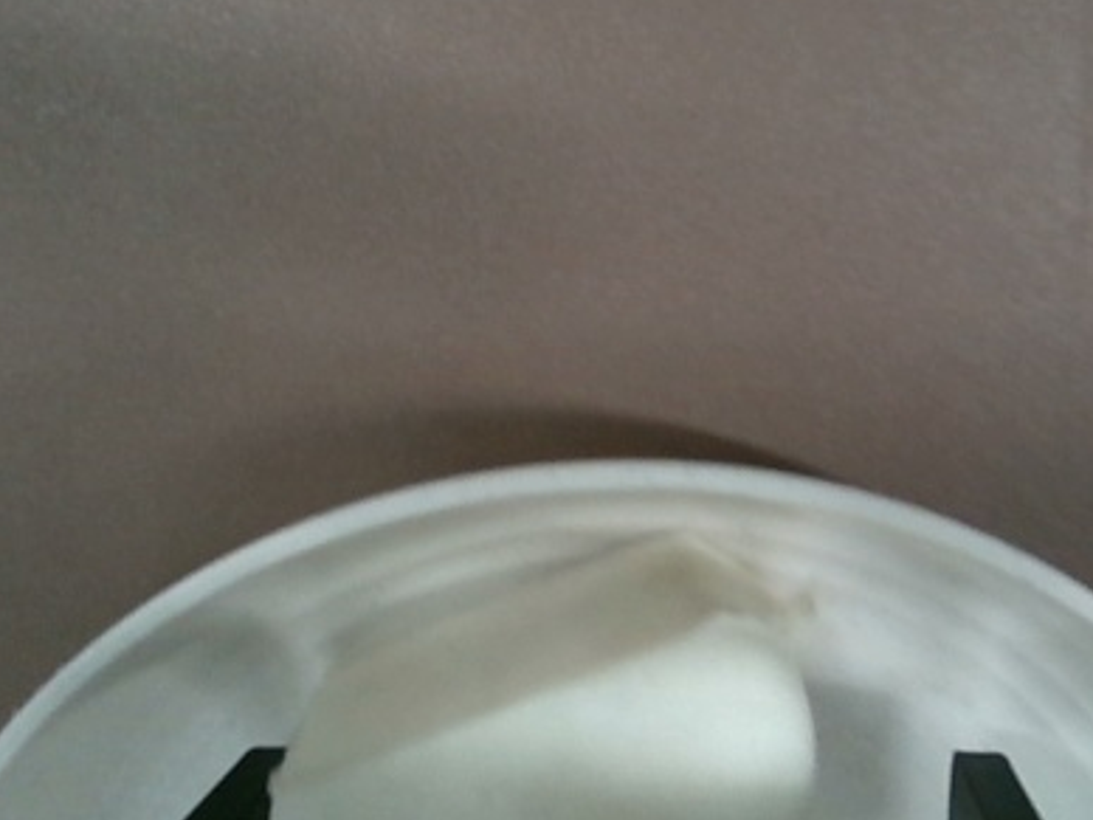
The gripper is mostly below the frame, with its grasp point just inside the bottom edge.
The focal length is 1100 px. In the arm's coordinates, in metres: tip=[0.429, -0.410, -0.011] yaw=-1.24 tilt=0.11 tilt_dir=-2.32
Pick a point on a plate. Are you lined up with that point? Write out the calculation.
Plate: at (635, 545)
Going straight down, the gripper lands at: (627, 816)
Offset right in the picture ≈ 0.003 m
Offset up in the picture ≈ 0.046 m
Picture right, in the arm's axes = (cos(yaw), sin(yaw)) = (cos(-1.24), sin(-1.24)) = (0.325, -0.946)
Picture up, in the arm's axes = (-sin(yaw), cos(yaw)) = (0.946, 0.325)
Move = offset right × picture right + offset up × picture up = 0.003 × (0.325, -0.946) + 0.046 × (0.946, 0.325) = (0.044, 0.012) m
Goal = tip + move = (0.429, -0.410) + (0.044, 0.012) = (0.473, -0.398) m
Distance to move = √(0.044² + 0.012²) = 0.046 m
Lined up (within 0.02 m)? 0.046 ≥ 0.02, so no
